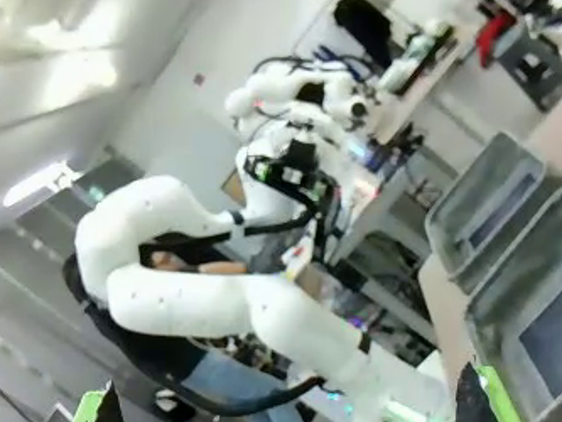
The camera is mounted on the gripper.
Of pixel (7, 103) and pixel (402, 404), is the latter farther from the camera?
=> no
Could you estimate how far pixel (282, 206) is from the camera?
=> 1.24 metres
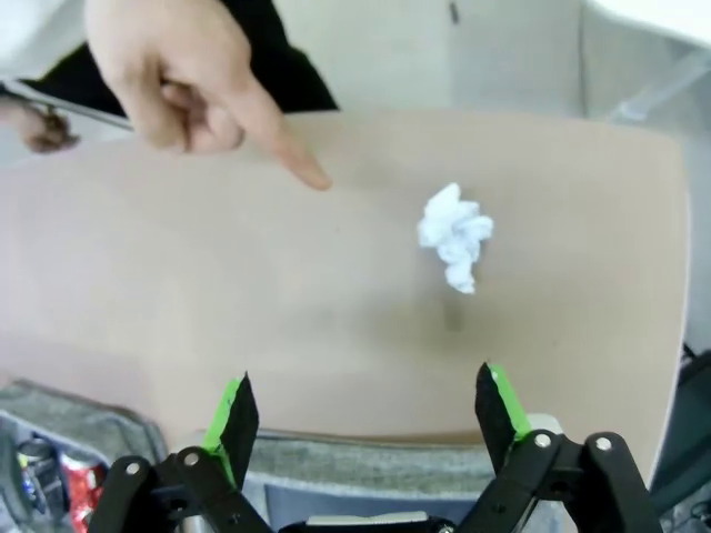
Of pixel (621, 451) and pixel (88, 463), is the latter farther from the camera?
=> yes
Could you estimate how far the crumpled white paper wad at (454, 235) is from the camera?
=> 0.27 metres
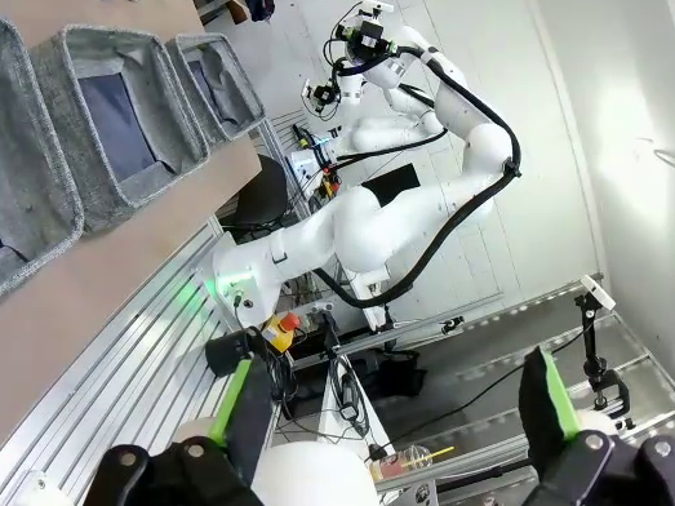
Of pixel (457, 58) and pixel (633, 461), is the latter farther from the camera?
=> no
Could you estimate how far pixel (29, 372) is from the camera?
=> 0.34 metres
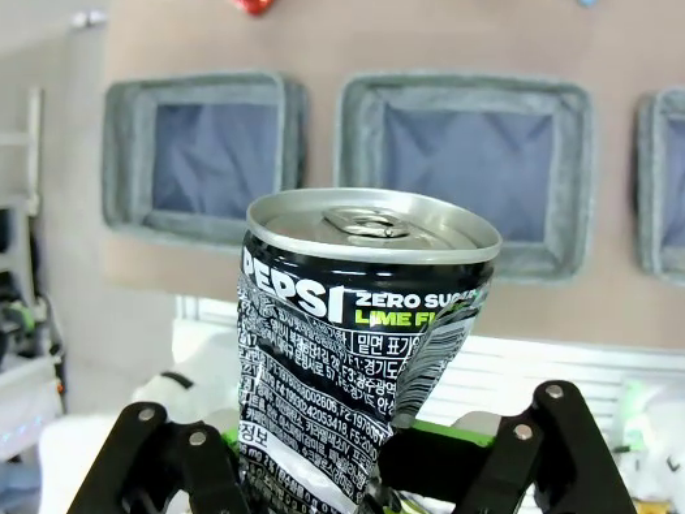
Of pixel (444, 39) and pixel (603, 512), is the latter farther from the camera?
=> no
Could you estimate how far the dark blue-black logo can at (365, 315) is from the camera?
=> 0.09 metres
